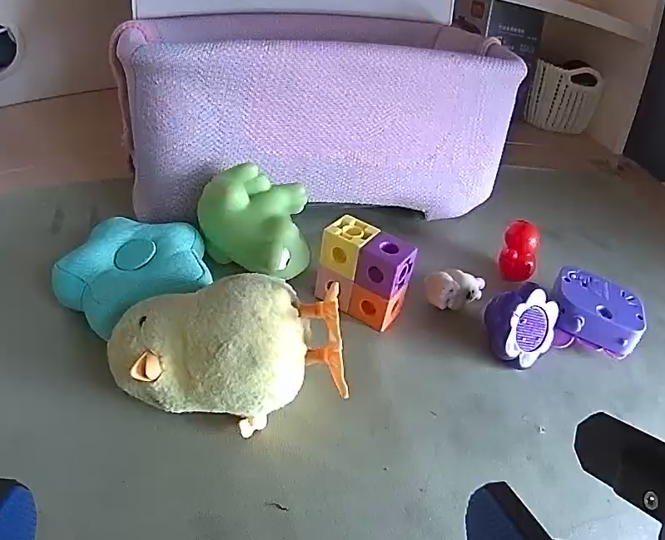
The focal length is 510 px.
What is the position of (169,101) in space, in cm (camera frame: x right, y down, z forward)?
(-7.4, -8.1, 22.3)

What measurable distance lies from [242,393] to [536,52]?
429mm

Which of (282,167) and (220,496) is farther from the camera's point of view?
(282,167)

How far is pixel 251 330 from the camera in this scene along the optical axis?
16.8cm

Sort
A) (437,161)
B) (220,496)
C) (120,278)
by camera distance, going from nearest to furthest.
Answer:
(220,496) → (120,278) → (437,161)

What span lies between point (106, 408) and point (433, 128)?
21.1 centimetres

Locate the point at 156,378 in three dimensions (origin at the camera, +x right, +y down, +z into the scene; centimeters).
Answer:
(-6.0, 3.7, 16.6)

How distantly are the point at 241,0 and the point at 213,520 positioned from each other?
309 mm

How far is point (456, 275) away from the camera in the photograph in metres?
0.248

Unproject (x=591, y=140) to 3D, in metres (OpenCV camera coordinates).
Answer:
(0.283, -0.143, 0.491)

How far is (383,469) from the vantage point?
0.173 metres

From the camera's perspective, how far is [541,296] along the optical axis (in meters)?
0.217

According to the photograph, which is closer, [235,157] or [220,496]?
[220,496]

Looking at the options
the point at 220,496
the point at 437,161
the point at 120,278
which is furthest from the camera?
the point at 437,161

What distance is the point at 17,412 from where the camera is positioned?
16.9 centimetres

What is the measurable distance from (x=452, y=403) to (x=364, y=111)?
14.6 cm

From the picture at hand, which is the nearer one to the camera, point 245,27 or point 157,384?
point 157,384

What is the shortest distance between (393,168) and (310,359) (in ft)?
0.425

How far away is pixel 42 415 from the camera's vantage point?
169 mm

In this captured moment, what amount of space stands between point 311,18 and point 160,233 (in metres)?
0.191

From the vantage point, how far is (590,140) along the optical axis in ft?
1.609

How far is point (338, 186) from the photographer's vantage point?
27.4 centimetres

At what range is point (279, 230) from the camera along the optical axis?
0.232m
